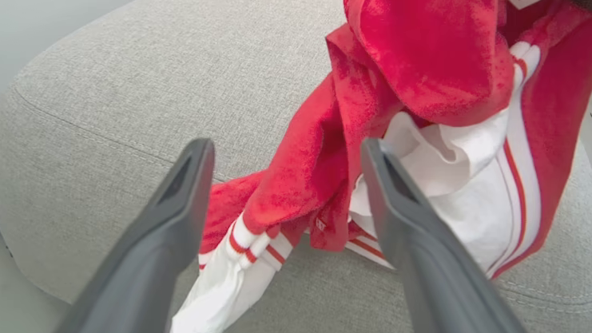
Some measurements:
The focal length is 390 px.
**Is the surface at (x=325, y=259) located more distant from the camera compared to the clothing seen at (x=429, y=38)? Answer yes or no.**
Yes.

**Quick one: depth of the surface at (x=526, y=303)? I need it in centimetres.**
24.9 cm.

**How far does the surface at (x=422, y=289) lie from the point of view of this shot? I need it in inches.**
2.7 in.

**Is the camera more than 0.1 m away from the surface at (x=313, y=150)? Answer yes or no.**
Yes.

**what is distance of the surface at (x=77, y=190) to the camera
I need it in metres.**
0.299 m.

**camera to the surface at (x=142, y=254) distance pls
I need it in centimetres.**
7.3 cm.

